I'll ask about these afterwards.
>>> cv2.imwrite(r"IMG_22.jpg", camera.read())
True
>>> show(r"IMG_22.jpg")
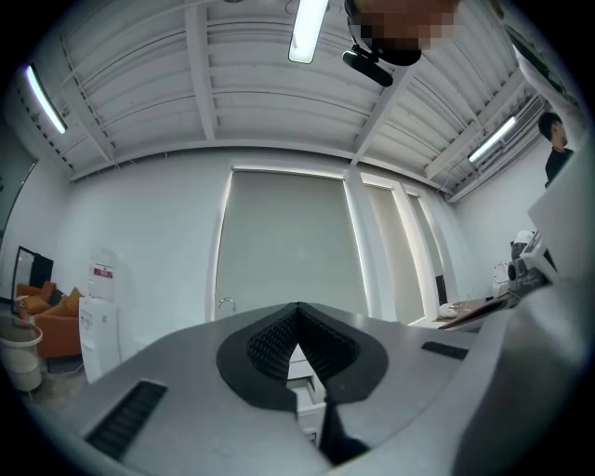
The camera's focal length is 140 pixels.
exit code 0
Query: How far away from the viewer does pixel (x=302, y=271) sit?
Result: The estimated depth of pixel (x=302, y=271) from the camera is 1.36 m.
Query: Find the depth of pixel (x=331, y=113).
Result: Seen from the camera, pixel (x=331, y=113) lies at a depth of 1.31 m.
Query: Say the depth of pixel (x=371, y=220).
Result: The depth of pixel (x=371, y=220) is 1.57 m.
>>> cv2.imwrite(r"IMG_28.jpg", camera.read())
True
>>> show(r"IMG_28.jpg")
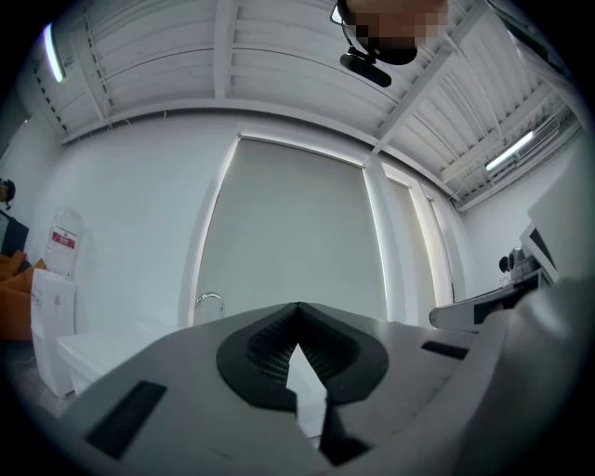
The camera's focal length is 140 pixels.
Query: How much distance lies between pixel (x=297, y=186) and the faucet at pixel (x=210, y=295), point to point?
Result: The direct distance between pixel (x=297, y=186) and the faucet at pixel (x=210, y=295) works out to 1.08 m.
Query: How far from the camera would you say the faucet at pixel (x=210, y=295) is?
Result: In camera coordinates, the faucet at pixel (x=210, y=295) has a depth of 0.54 m.
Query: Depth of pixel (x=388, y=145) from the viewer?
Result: The image puts pixel (x=388, y=145) at a depth of 1.45 m.
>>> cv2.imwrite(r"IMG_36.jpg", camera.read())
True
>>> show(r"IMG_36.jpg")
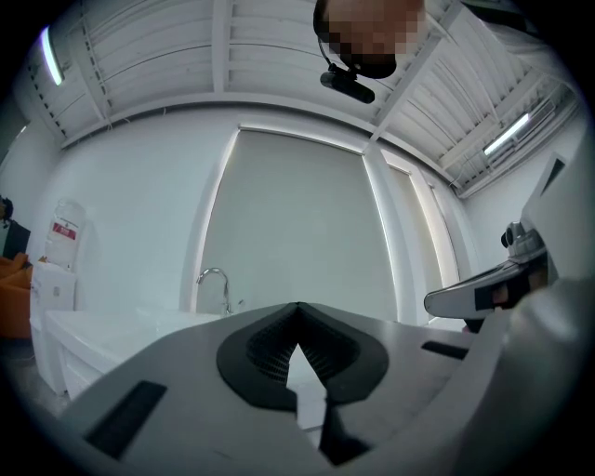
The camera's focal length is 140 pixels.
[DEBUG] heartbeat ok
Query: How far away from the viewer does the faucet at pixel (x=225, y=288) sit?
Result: Measured from the camera, the faucet at pixel (x=225, y=288) is 0.58 m away.
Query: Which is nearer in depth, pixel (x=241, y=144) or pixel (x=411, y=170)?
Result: For pixel (x=241, y=144) versus pixel (x=411, y=170), closer to the camera is pixel (x=241, y=144).
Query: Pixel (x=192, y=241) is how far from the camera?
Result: Pixel (x=192, y=241) is at a depth of 0.68 m.
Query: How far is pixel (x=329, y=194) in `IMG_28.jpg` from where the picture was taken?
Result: The depth of pixel (x=329, y=194) in `IMG_28.jpg` is 1.32 m.
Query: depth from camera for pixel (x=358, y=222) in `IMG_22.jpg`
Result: Pixel (x=358, y=222) in `IMG_22.jpg` sits 1.62 m from the camera.
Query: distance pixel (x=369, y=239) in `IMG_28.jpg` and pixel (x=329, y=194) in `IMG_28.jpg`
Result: Between pixel (x=369, y=239) in `IMG_28.jpg` and pixel (x=329, y=194) in `IMG_28.jpg`, the distance is 0.58 m.
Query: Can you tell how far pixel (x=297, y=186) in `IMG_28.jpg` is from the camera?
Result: The depth of pixel (x=297, y=186) in `IMG_28.jpg` is 1.24 m.
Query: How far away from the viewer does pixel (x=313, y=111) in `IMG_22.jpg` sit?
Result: The estimated depth of pixel (x=313, y=111) in `IMG_22.jpg` from the camera is 1.29 m.
